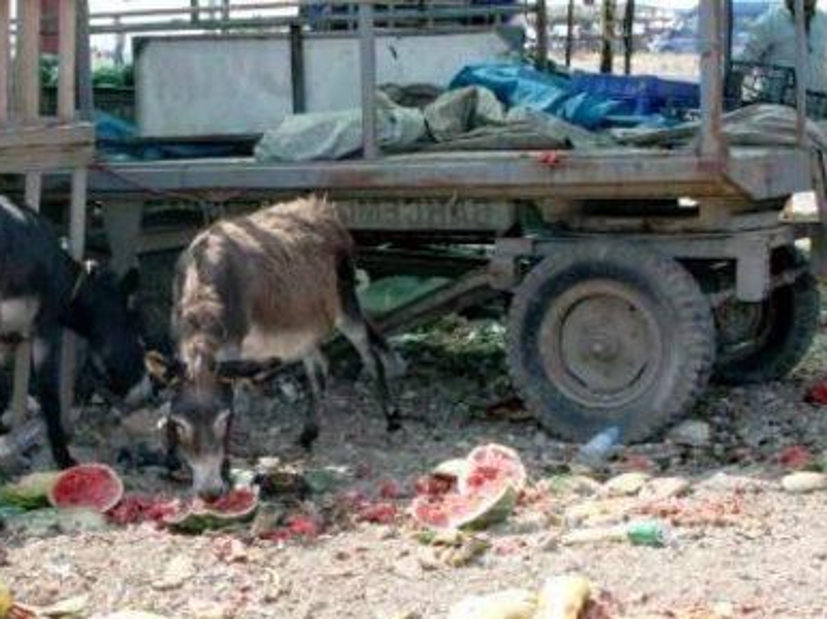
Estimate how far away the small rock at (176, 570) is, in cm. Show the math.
Endpoints: (186, 556), (159, 590)
Real span ≈ 19.6 cm
Span in pixels = √((186 - 159)² + (590 - 556)²) = 43 px
Focal length ≈ 2050 px
Distance from the camera = focal length × real span / span in pixels = 2050 × 19.6 / 43 = 934.4 cm
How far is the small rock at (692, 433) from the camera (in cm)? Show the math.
Endpoints: (667, 432), (711, 439)
Real span ≈ 25.5 cm
Span in pixels = √((711 - 667)² + (439 - 432)²) = 45 px
Distance from the camera = focal length × real span / span in pixels = 2050 × 25.5 / 45 = 1161.7 cm
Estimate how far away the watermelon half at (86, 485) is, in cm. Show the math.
Endpoints: (50, 489), (125, 489)
Real span ≈ 39.5 cm
Span in pixels = 125 - 50 = 75 px
Distance from the camera = focal length × real span / span in pixels = 2050 × 39.5 / 75 = 1079.7 cm
